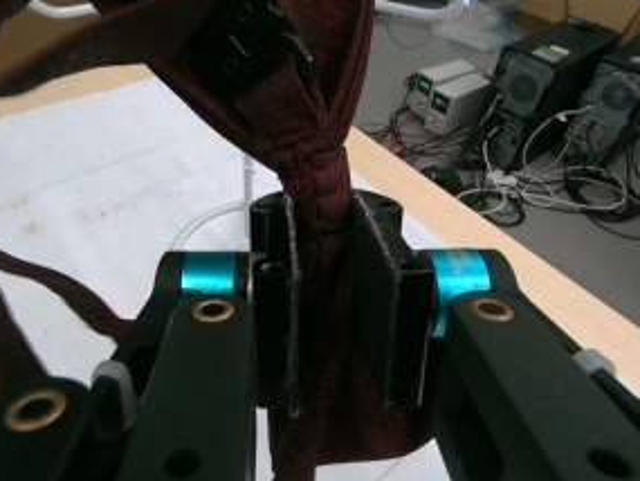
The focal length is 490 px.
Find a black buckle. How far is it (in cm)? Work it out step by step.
Position in the image: (243, 39)
Edges: (194, 62), (280, 8)
Size in the image = √((280 - 194)² + (62 - 8)²) = 102 px
True size ≈ 2.0 cm
Depth = focal length · true size / size in the image = 490 · 2.0 / 102 = 9.6 cm
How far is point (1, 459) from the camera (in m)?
0.049
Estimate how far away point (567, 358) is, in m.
0.061
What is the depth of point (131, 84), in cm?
54.9
